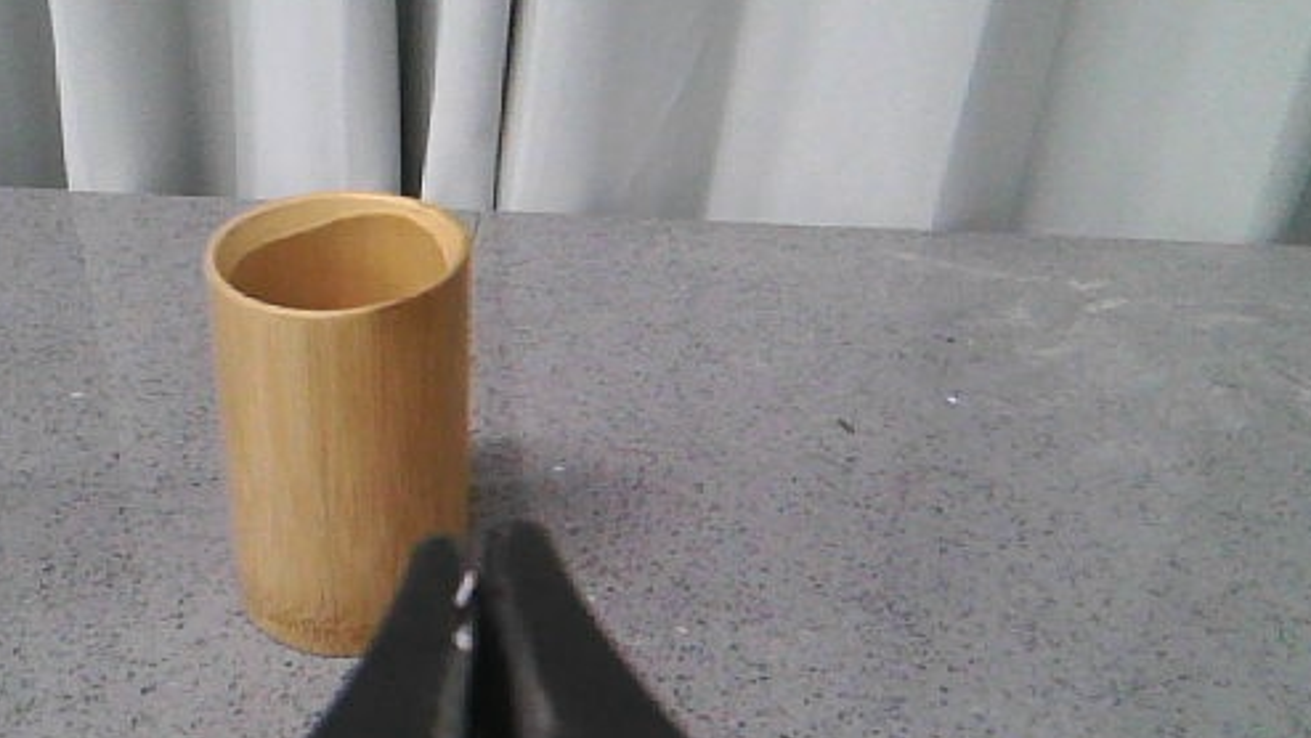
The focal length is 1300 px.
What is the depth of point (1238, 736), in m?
0.40
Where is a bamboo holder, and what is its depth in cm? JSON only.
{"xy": [335, 288], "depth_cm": 44.1}
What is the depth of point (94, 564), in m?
0.46
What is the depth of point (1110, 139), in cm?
71.0
